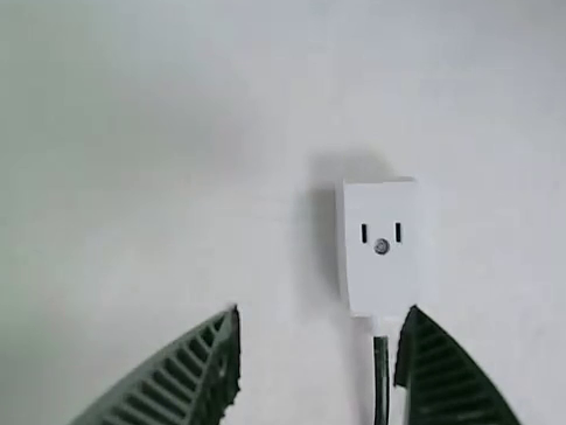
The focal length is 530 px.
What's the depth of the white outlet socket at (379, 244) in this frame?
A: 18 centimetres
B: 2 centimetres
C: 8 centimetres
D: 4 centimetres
A
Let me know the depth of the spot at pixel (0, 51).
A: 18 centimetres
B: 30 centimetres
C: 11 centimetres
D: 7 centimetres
A
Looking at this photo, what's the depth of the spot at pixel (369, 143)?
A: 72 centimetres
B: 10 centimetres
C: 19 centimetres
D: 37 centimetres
C
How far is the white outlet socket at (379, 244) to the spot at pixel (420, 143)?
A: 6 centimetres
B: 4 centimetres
B
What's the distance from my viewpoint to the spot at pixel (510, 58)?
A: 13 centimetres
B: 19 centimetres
B
